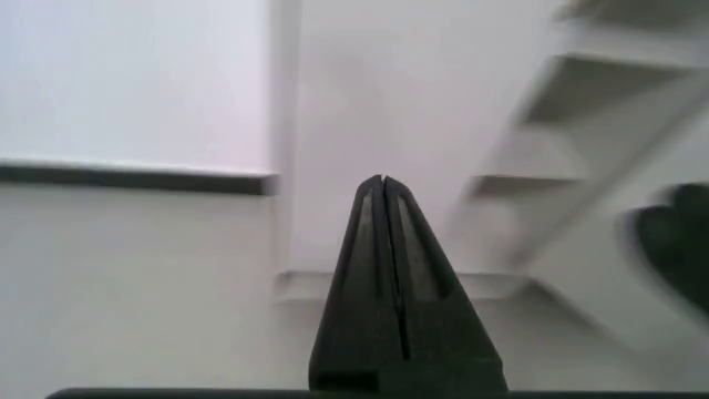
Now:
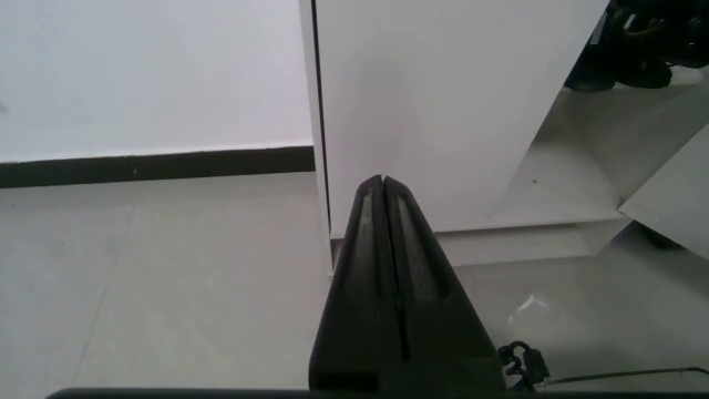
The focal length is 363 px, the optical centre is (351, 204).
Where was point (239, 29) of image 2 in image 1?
[206, 128]
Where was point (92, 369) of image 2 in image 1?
out of view
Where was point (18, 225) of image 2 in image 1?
out of view
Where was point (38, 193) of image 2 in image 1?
out of view
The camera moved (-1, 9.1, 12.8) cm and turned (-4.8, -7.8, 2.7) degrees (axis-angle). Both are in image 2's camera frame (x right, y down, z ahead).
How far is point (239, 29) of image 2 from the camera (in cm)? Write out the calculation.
Match in image 1: (206, 128)
Lens distortion: small
Corrected for the turn = (206, 128) rotated by (4.8, 7.8, -2.7) degrees = (254, 105)
Parallax in y = 105 - 29 = 76 px
Pixels from centre = 105 - 204 = -99 px
Depth = (focal length * move down - pixels from centre * move ahead) / parallax = (363 * 9.1 - (-99) * 12.8) / 76 = (3303.3 - (-1267.2)) / 76 = 4570.5 / 76 = 60.1 cm
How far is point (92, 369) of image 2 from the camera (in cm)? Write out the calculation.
Match in image 1: out of view, so can't triangulate
Depth by eye ≈ 59.5 cm
